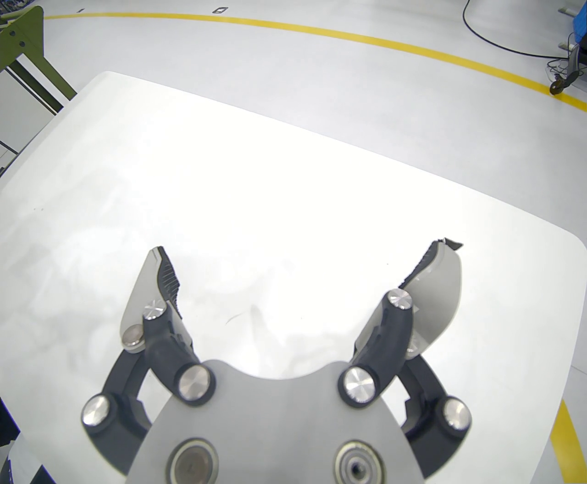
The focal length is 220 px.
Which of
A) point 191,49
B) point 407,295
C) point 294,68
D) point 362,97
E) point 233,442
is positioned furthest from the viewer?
point 191,49

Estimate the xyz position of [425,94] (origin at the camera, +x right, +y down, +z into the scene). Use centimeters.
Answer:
(75.6, -76.0, 116.5)

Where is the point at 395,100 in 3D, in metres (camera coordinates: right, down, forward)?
(0.584, -0.725, 1.173)

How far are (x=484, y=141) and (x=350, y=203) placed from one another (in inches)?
46.86

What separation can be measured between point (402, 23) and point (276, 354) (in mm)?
2205

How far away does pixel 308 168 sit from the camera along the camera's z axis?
32.7 centimetres

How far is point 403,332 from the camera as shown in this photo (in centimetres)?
7.0

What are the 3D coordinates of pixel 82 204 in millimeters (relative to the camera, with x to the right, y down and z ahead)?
(-359, -47, 364)

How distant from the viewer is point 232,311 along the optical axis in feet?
0.88

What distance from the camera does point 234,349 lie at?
25.2cm

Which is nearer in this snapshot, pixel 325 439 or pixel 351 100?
pixel 325 439

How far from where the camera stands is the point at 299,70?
1.36 metres

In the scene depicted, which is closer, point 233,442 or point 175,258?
point 233,442

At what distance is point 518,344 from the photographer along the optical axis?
0.21 metres

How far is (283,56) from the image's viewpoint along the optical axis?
1440mm

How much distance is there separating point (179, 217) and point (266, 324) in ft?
0.66

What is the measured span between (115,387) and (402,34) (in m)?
2.11

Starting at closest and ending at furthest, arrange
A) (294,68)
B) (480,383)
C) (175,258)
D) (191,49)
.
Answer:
(480,383), (175,258), (294,68), (191,49)

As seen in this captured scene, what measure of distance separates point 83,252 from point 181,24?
2.47 m

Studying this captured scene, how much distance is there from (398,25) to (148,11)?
2.44 meters

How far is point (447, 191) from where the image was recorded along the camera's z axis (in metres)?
0.28

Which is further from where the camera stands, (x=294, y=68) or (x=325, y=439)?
(x=294, y=68)

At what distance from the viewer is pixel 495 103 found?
3.576ft
